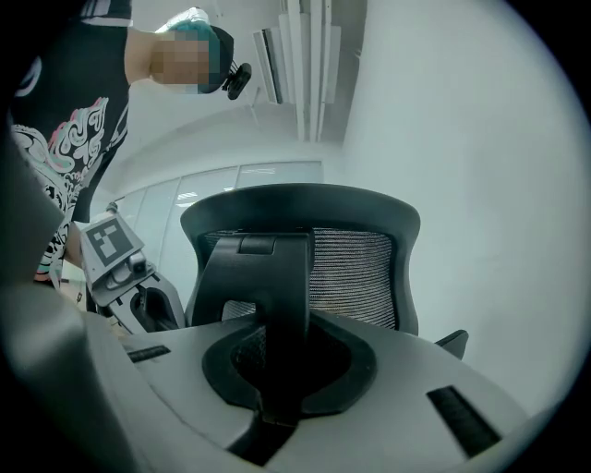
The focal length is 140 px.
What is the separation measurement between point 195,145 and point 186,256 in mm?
1970

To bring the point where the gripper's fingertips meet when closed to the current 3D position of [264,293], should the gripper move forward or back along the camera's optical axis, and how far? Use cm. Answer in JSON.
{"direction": "back", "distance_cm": 2.8}

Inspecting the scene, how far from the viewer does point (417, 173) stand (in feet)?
1.431

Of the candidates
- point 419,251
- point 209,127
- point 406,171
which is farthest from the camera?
point 209,127

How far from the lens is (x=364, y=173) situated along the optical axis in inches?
39.67

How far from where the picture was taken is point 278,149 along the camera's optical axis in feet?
5.583

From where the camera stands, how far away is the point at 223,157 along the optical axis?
176.8 cm

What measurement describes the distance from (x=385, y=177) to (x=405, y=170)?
0.629 ft

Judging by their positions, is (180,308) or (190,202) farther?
(190,202)

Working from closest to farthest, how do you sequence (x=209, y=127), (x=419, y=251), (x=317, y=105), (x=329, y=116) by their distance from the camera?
(x=419, y=251) < (x=317, y=105) < (x=329, y=116) < (x=209, y=127)

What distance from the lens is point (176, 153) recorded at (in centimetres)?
194.2

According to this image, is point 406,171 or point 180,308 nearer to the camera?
point 180,308

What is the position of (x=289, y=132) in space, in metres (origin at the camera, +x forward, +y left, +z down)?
(1.752, 0.094, -1.483)

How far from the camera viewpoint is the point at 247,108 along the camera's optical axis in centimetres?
176.8

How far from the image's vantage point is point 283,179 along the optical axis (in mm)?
1589

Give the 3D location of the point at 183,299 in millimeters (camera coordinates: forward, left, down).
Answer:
(1388, 1424, 819)

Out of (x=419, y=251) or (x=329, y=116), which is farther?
(x=329, y=116)

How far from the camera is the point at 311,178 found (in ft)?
5.120

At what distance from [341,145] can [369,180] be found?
1.081m

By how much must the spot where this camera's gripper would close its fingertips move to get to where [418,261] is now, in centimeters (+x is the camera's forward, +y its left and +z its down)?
(34.5, -50.3, 5.5)

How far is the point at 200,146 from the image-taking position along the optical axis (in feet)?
6.224

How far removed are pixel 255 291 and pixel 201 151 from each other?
275.0cm

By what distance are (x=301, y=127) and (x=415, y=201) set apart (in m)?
1.651

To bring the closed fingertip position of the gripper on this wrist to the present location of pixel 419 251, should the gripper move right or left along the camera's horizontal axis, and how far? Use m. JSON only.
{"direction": "right", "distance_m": 0.501}

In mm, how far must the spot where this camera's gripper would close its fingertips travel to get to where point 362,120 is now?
1403

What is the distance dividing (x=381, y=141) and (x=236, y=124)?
7.810ft

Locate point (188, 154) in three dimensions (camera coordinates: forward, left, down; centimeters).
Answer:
(189.0, 187.8, -141.1)
